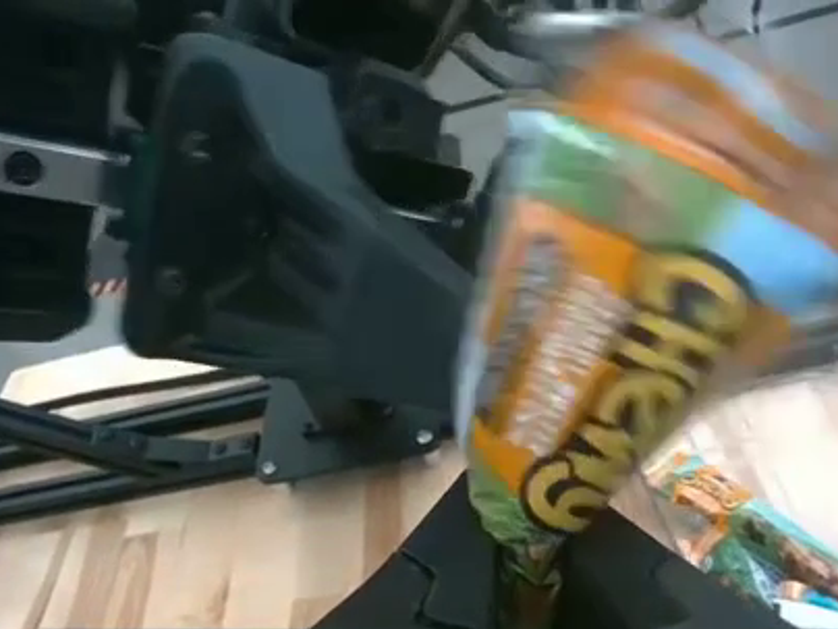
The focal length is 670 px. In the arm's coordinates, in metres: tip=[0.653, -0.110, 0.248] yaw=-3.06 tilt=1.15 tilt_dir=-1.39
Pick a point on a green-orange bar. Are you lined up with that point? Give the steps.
Green-orange bar: at (650, 364)
Spot straight below the gripper: (508, 489)
Error right in the picture ≈ 0.020 m
Error up in the picture ≈ -0.011 m (measured in the arm's xy plane; from this camera angle, the point appears above the landing spot)
Picture right, in the arm's axes = (cos(yaw), sin(yaw)) = (cos(-3.06), sin(-3.06)) = (-0.997, -0.082)
Picture up, in the arm's axes = (-sin(yaw), cos(yaw)) = (0.082, -0.997)
Move = error right × picture right + error up × picture up = 0.020 × (-0.997, -0.082) + (-0.011) × (0.082, -0.997) = (-0.021, 0.009) m
New position = tip + move = (0.653, -0.110) + (-0.021, 0.009) = (0.632, -0.101) m
Length of the move = √((-0.021)² + 0.009²) = 0.023 m
Lined up (within 0.02 m)? 0.023 ≥ 0.02, so no
